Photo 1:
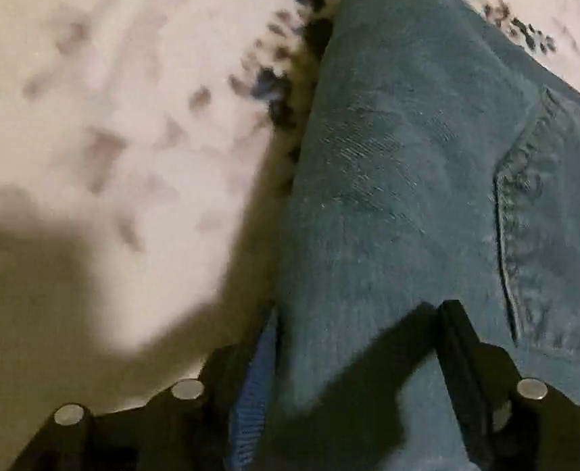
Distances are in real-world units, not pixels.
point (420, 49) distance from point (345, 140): 0.059 metres.
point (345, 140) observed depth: 0.146 metres.
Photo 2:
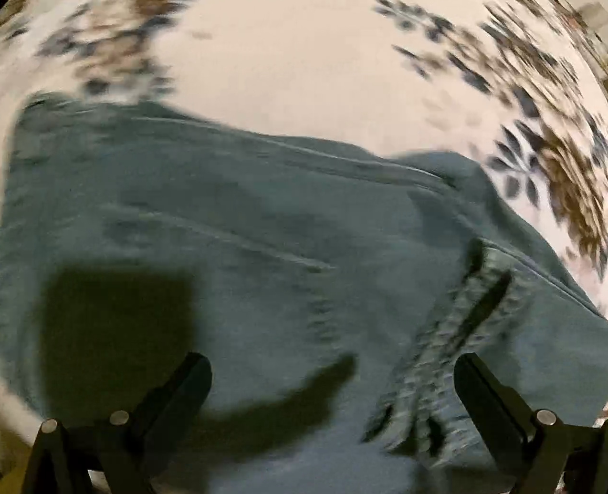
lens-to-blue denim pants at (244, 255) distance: 0.157 metres.
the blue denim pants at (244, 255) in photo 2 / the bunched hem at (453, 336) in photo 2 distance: 0.134 metres.
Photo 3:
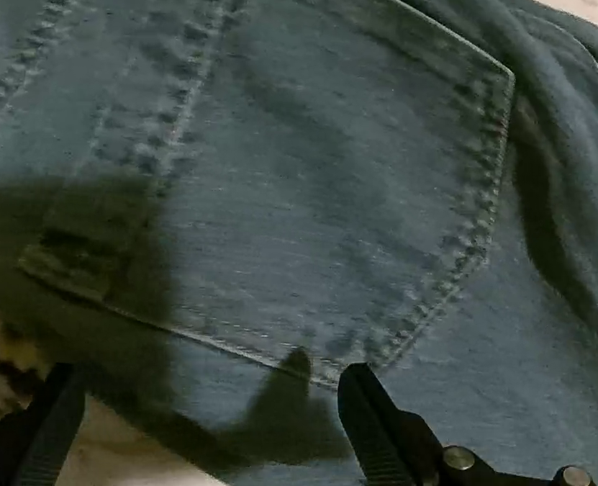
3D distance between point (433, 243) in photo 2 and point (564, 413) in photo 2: 0.225 metres.
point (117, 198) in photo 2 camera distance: 0.148 metres.
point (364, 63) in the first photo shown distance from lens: 0.157 metres.
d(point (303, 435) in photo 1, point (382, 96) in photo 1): 0.124 metres.
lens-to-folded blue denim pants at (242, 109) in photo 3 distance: 0.138 metres.
